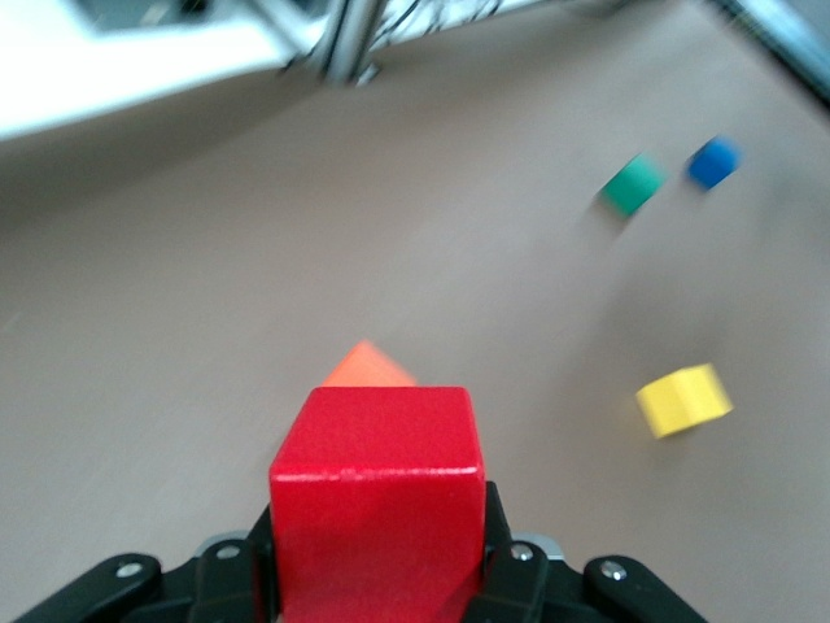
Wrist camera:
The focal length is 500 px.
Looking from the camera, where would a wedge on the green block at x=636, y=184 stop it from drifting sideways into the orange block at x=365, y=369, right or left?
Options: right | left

left

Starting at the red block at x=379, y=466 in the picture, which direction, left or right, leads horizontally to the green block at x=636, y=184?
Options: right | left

right

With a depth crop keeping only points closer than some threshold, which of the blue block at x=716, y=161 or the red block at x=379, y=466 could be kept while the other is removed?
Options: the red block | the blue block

the red block

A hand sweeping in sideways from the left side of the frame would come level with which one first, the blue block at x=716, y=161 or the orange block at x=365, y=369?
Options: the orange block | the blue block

the orange block

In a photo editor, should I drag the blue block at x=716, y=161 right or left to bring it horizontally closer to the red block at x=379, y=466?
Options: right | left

left

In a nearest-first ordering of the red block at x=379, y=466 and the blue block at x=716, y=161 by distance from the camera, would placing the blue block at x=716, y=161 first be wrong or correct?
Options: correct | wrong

wrong

